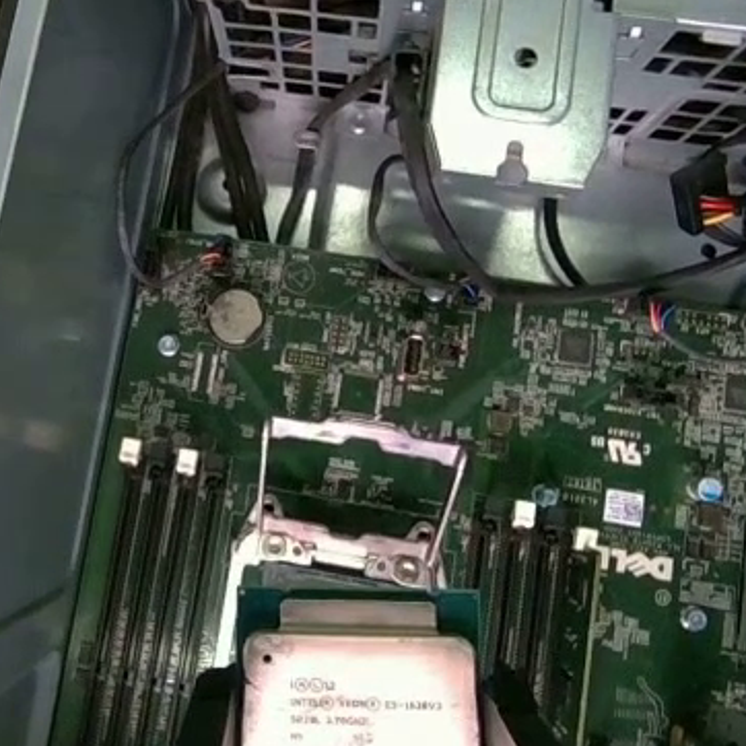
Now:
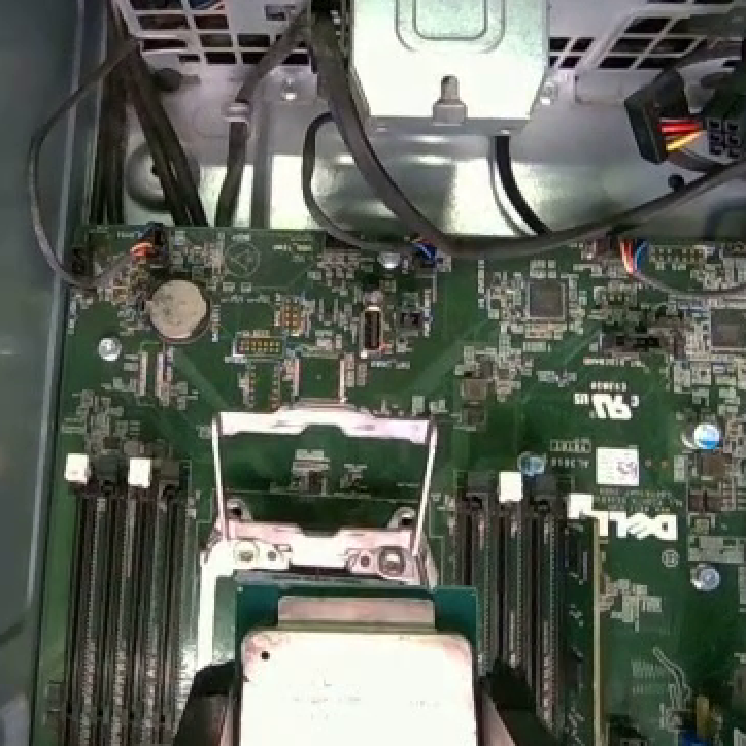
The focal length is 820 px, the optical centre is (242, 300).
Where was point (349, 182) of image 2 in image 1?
[403, 216]
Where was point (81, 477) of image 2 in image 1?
[133, 459]
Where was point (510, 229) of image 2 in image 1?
[548, 278]
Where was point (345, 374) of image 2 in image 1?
[382, 393]
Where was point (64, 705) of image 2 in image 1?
[94, 665]
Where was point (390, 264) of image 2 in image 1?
[435, 298]
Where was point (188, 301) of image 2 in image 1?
[246, 310]
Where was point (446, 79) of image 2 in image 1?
[512, 143]
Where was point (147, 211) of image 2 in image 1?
[214, 221]
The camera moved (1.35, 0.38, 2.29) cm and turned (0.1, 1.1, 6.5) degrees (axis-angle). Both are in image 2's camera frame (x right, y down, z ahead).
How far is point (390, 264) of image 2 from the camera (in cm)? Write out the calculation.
Same point in image 1: (435, 298)
Lens distortion: small
Without the rotation = (435, 298) rotated by (-0.1, -1.1, -6.5) degrees = (417, 279)
Parallax in x = 417 - 390 = 27 px
Pixels from centre = 417 - 242 = 175 px
Depth = (focal length × move right - pixels from centre × move ahead) / parallax = (820 × 1.35 - 175 × 2.29) / 27 = (1107 - 400.75) / 27 = 706.25 / 27 = 26.2 cm
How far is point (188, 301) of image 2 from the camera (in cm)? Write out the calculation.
Same point in image 1: (246, 310)
Lens distortion: small
Without the rotation = (246, 310) rotated by (-0.1, -1.1, -6.5) degrees = (231, 312)
Parallax in x = 231 - 188 = 43 px
Pixels from centre = 231 - 242 = -11 px
Depth = (focal length × move right - pixels from centre × move ahead) / parallax = (820 × 1.35 - (-11) × 2.29) / 43 = (1107 - (-25.19)) / 43 = 1132.19 / 43 = 26.3 cm
